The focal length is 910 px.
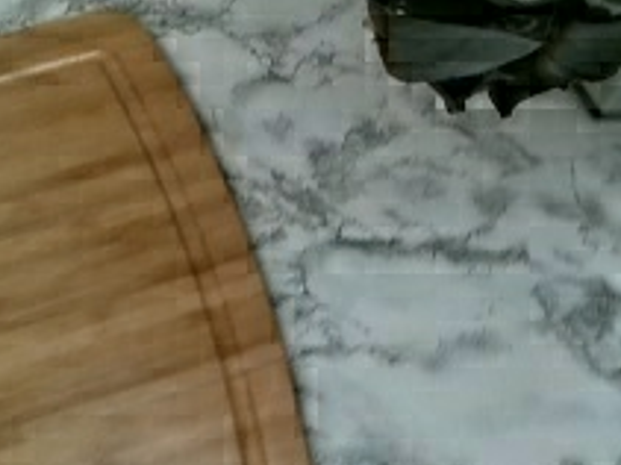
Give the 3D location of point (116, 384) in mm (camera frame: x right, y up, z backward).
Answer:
(-77, -60, -359)

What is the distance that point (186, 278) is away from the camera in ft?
1.214

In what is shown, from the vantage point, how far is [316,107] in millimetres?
411

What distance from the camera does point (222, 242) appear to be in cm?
37.5

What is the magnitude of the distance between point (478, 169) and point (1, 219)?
0.205 metres

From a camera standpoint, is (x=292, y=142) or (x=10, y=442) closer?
(x=10, y=442)

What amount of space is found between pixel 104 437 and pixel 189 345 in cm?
4.8

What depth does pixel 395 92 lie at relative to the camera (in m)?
0.414

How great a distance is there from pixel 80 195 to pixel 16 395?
0.277 feet

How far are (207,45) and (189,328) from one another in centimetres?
13.3

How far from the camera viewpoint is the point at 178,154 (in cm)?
38.3

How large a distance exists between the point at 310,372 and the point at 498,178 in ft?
0.398

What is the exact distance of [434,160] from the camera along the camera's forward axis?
407 mm

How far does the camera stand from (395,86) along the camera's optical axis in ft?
1.363

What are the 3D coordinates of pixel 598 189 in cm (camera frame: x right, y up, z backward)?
(12.9, 1.9, -40.7)

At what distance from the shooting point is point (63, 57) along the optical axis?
0.391 m

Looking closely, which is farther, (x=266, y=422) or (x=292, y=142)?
(x=292, y=142)

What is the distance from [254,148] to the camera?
40.5cm

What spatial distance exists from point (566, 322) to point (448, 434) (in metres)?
0.071

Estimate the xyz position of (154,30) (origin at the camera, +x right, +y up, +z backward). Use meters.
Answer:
(-0.071, 0.091, -0.417)

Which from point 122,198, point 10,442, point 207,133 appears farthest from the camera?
point 207,133

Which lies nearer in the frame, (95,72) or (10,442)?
(10,442)

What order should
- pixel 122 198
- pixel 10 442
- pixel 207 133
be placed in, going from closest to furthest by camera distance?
1. pixel 10 442
2. pixel 122 198
3. pixel 207 133
